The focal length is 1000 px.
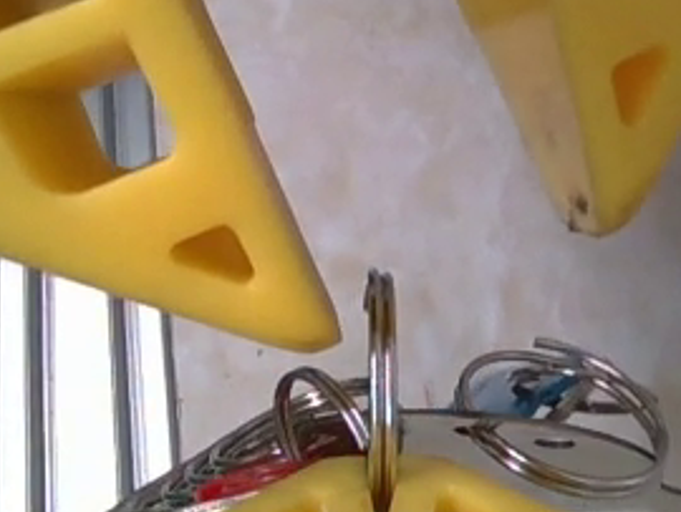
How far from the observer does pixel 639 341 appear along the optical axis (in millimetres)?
341

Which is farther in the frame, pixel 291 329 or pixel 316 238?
pixel 316 238

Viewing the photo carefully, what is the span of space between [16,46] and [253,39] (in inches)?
13.11

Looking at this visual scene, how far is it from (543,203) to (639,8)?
11.45 inches

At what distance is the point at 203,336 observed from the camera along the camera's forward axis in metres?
0.351

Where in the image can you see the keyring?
(379, 354)

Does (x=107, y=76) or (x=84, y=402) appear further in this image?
(x=84, y=402)

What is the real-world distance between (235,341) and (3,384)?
0.081 metres

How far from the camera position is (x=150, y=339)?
353mm

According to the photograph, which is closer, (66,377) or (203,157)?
(203,157)

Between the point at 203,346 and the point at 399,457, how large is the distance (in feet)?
0.868

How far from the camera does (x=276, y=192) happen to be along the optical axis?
7.8cm

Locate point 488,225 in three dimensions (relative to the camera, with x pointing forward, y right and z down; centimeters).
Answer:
(35.9, 5.3, -1.1)

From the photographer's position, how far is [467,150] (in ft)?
1.212

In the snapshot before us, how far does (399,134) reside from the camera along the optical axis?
0.373 m

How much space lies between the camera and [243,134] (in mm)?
73

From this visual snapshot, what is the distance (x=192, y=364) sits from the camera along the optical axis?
349 millimetres

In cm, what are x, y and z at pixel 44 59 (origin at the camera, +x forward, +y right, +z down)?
(6.8, -2.0, -1.4)
